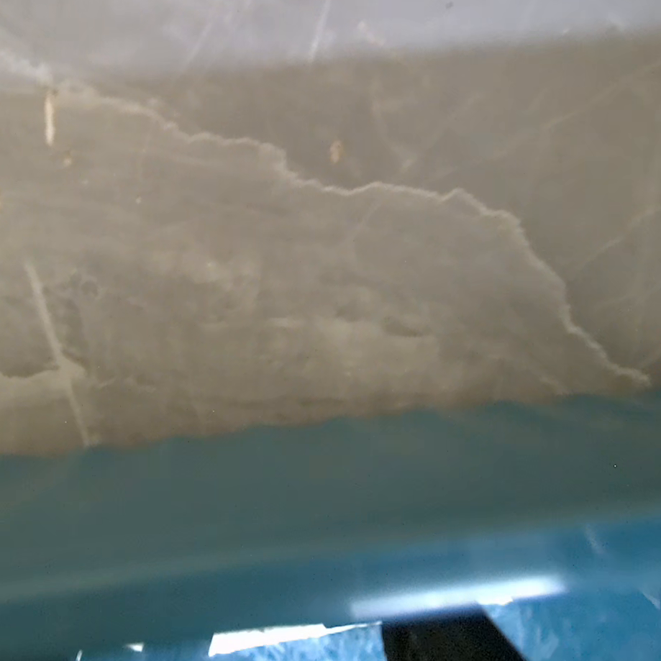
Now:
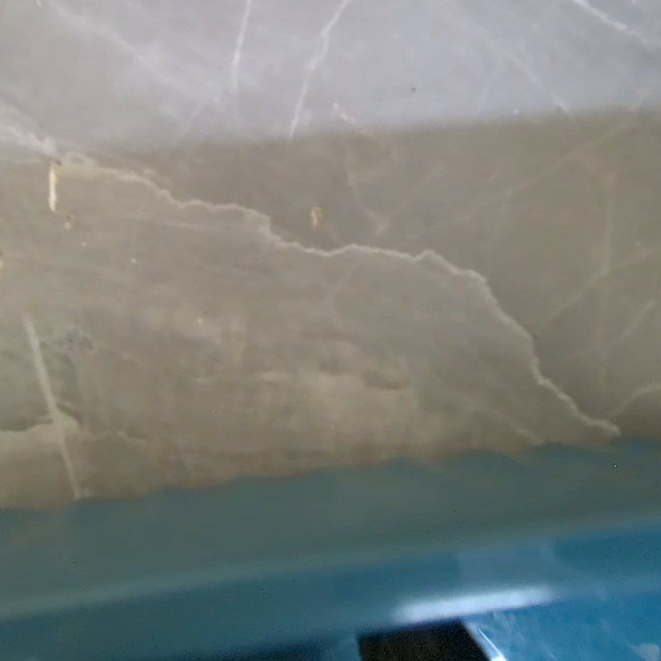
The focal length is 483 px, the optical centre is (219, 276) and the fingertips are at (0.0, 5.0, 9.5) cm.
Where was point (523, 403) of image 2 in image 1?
[551, 352]
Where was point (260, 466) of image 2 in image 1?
[273, 414]
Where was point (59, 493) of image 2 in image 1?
[67, 439]
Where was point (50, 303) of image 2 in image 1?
[52, 245]
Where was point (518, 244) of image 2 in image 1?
[558, 182]
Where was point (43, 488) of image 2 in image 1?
[51, 434]
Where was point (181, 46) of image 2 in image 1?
out of view
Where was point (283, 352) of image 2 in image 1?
[297, 297]
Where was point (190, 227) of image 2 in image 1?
[198, 163]
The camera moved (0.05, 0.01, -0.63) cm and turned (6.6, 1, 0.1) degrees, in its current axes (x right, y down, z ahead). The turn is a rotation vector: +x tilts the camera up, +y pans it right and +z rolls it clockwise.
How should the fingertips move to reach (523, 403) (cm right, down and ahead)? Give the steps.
Same point in image 1: (551, 352)
Lens distortion: small
With the camera's turn undone = (551, 352) rotated by (-6.6, -1, -0.1) degrees = (547, 408)
Shift in x = 547 - 523 = 24 px
Pixels from centre = 547 - 219 = 328 px
Depth = (focal length × move right - pixels from centre × move ahead) / shift = (483 × 0.05 - 328 × (-0.63)) / 24 = (24.15 - (-206.64)) / 24 = 230.79 / 24 = 9.6 cm
Right of the camera = (x - centre x) × depth / focal length = (523 - 219) × 9.6 / 483 = 6.0 cm
Down from the camera = (y - centre y) × depth / focal length = (403 - 276) × 9.6 / 483 = 2.5 cm
Offset = (right, down, depth) - fingertips = (6.0, 2.5, 9.6) - (0.0, 5.0, 9.5) = (6.0, -2.5, 0.1) cm
Between the fingers? no
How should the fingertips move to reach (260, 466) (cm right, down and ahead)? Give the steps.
Same point in image 1: (273, 414)
Lens distortion: small, but non-square pixels can throw off triangulation
Depth ≈ 10.0 cm
Right of the camera ≈ 0.9 cm
Down from the camera ≈ 3.7 cm
Offset = (right, down, depth) - fingertips = (0.9, 3.7, 10.0) - (0.0, 5.0, 9.5) = (0.9, -1.3, 0.5) cm
Between the fingers? maybe
